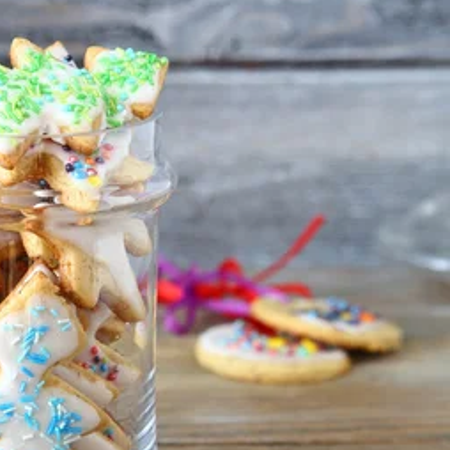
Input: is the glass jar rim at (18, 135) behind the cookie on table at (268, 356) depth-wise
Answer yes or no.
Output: No
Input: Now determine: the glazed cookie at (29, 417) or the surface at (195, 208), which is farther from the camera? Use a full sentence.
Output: Comparing the glazed cookie at (29, 417) with the surface at (195, 208), the object at greater depth is the surface at (195, 208).
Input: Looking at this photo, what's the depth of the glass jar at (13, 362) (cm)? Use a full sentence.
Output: The distance from the camera to the glass jar at (13, 362) comes out to 58.2 cm.
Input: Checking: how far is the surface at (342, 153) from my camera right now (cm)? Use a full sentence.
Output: Along the camera's viewing axis, the surface at (342, 153) is 105.9 cm out.
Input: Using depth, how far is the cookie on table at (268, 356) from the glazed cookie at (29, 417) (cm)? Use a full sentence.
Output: Measured in 3D, the distance from the cookie on table at (268, 356) to the glazed cookie at (29, 417) is 24.7 cm.
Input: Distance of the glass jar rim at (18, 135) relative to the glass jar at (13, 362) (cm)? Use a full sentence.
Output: The distance of the glass jar at (13, 362) from the glass jar rim at (18, 135) is about 6.7 cm.
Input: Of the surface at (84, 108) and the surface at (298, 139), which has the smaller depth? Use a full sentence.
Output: Out of the surface at (84, 108) and the surface at (298, 139), closest to the camera is the surface at (84, 108).
